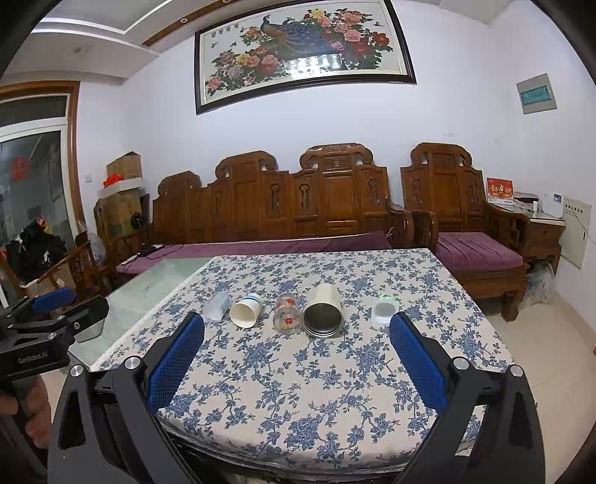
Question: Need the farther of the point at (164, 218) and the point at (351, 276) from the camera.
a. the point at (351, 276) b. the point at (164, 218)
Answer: b

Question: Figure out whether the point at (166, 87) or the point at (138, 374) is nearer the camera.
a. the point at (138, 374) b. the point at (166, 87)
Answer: a

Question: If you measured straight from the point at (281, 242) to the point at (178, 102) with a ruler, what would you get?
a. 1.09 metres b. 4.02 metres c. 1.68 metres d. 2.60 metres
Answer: c

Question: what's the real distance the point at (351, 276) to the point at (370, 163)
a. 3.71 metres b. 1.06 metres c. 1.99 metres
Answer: b

